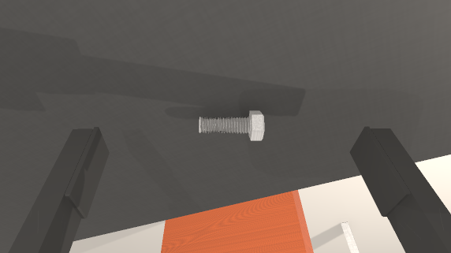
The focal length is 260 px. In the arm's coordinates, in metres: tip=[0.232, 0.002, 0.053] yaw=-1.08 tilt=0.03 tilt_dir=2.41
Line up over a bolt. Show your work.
Bolt: pixel (236, 125)
Where the gripper would land: (229, 109)
Error right in the picture ≈ 0.002 m
Error up in the picture ≈ -0.002 m
Picture right, in the arm's axes = (cos(yaw), sin(yaw)) = (cos(-1.08), sin(-1.08)) = (0.471, -0.882)
Picture up, in the arm's axes = (-sin(yaw), cos(yaw)) = (0.882, 0.471)
Move = error right × picture right + error up × picture up = 0.002 × (0.471, -0.882) + (-0.002) × (0.882, 0.471) = (-0.001, -0.003) m
Goal = tip + move = (0.232, 0.002) + (-0.001, -0.003) = (0.231, -0.001) m
Length of the move = √((-0.001)² + (-0.003)²) = 0.003 m
Lined up before the move (within 0.02 m)? 0.003 < 0.02, so yes
